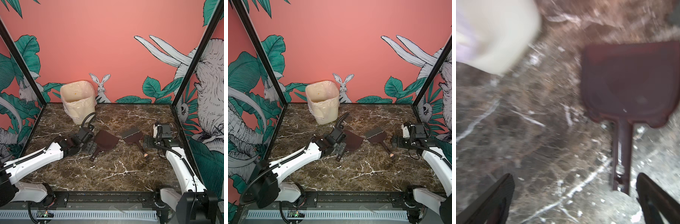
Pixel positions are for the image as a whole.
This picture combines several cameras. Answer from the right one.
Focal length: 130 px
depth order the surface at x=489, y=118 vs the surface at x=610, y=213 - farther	surface at x=489, y=118
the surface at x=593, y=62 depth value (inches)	9.7
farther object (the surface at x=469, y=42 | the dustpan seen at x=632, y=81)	dustpan seen at x=632, y=81
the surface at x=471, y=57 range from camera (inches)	7.8
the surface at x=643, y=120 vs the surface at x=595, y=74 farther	surface at x=595, y=74
